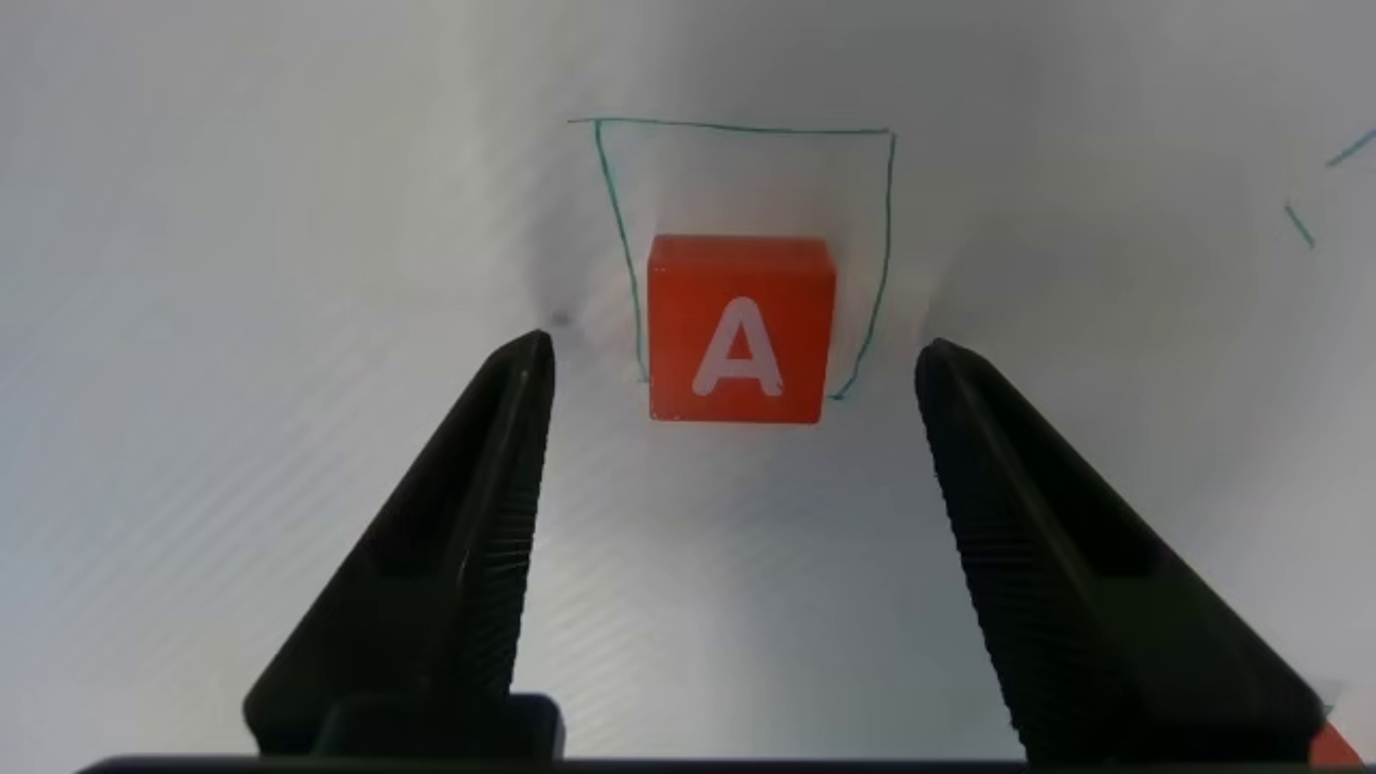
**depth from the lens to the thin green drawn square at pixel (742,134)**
11.2 cm

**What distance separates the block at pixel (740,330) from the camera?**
11.3 cm

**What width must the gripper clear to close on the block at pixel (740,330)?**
3.0 cm

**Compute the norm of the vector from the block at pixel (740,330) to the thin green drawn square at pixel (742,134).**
3.2 cm

